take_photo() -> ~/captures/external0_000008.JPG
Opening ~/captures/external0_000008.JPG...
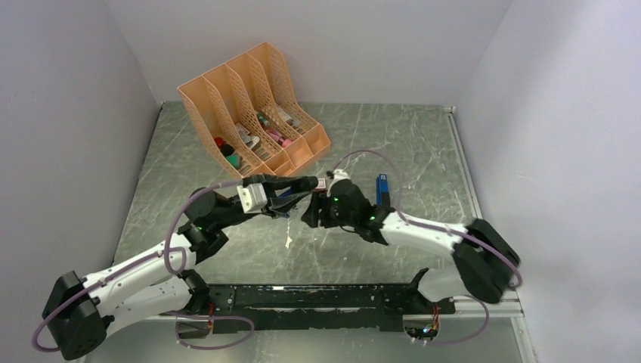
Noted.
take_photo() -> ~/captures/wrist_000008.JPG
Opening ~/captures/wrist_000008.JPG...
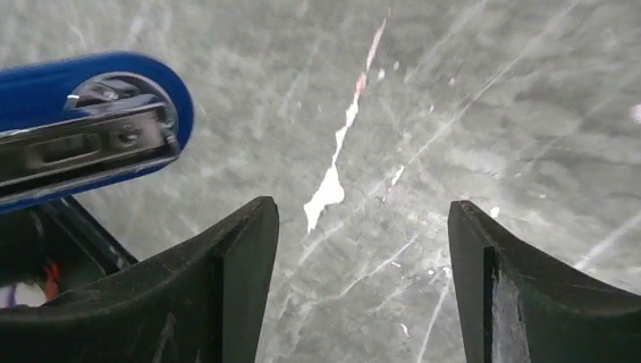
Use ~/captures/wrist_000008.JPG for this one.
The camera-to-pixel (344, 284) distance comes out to 25.5cm.
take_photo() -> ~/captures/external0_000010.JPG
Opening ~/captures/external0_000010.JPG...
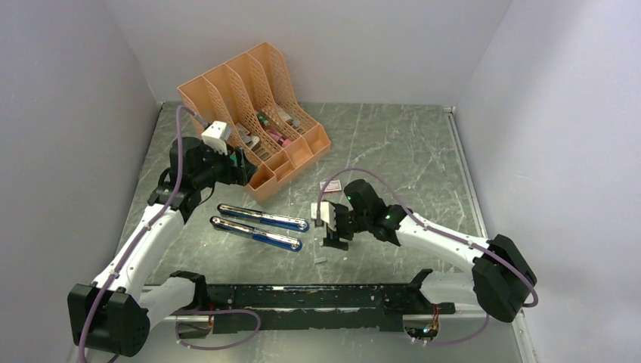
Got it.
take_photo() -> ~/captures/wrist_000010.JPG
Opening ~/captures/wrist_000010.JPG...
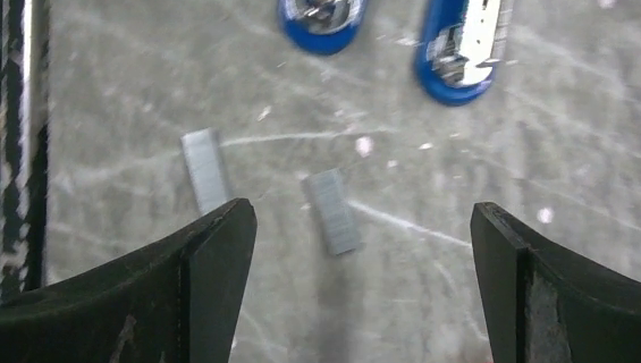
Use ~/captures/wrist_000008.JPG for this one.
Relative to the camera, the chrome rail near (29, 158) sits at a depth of 12.9cm.
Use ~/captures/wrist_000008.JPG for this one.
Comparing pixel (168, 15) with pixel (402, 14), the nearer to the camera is pixel (402, 14).
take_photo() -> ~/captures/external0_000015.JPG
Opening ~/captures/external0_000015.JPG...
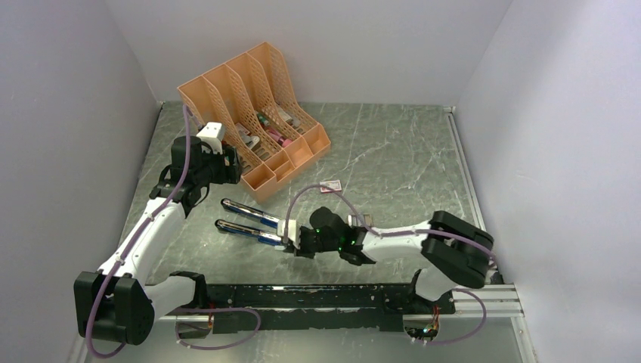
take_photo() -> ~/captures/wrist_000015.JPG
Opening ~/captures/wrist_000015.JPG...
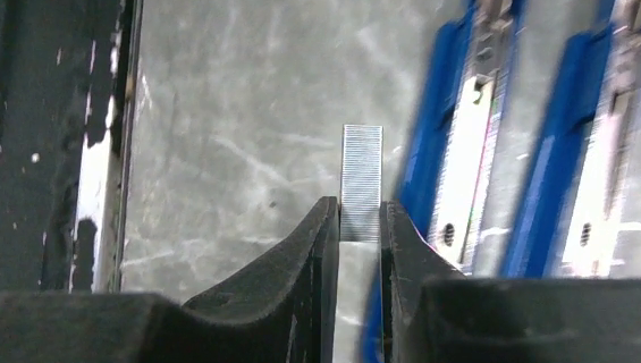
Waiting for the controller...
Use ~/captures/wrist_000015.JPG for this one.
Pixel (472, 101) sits 18.0cm from the camera.
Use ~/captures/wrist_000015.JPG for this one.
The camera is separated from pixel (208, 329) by 4.5cm.
